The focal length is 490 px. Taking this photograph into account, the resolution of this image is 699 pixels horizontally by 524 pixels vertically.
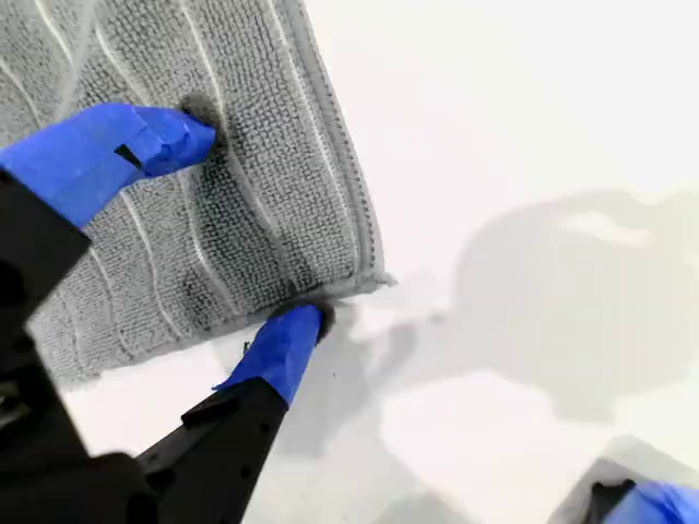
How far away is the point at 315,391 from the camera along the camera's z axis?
17.8 cm

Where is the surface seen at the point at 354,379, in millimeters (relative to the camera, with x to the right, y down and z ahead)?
(0, 40, 169)

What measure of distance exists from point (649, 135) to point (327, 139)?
0.082 meters

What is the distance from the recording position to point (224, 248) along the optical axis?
0.554ft

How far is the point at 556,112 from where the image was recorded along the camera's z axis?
0.119 m

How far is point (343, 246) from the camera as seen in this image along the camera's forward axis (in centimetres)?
15.5

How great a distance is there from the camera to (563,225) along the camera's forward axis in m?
0.125

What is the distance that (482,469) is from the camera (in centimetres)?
16.1

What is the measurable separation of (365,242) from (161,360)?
0.106m

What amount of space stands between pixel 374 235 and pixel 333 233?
0.014 m

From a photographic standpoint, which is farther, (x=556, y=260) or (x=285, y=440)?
(x=285, y=440)

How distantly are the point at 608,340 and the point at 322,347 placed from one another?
8.8 cm

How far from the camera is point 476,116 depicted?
12.7 centimetres

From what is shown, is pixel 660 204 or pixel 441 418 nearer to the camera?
pixel 660 204

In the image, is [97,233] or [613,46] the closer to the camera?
[613,46]

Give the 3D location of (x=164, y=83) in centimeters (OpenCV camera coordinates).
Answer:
(-5.9, -5.6, 15.6)

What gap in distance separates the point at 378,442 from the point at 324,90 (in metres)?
0.118

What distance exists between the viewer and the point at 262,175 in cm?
15.5

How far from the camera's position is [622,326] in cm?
12.7

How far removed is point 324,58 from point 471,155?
4.9 centimetres

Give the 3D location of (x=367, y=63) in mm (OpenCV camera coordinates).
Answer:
(4, -54, 136)
